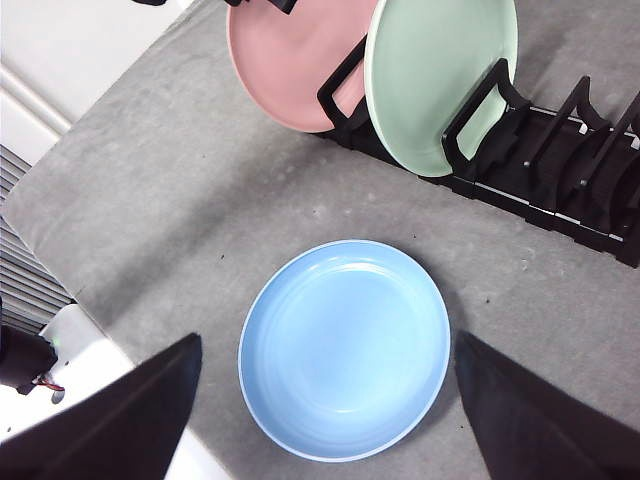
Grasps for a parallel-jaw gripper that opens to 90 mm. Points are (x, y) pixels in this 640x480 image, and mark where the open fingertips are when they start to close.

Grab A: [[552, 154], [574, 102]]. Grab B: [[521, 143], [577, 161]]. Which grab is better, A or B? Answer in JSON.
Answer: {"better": "B", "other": "too_narrow"}

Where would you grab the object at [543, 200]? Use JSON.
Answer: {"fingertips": [[507, 157], [594, 139]]}

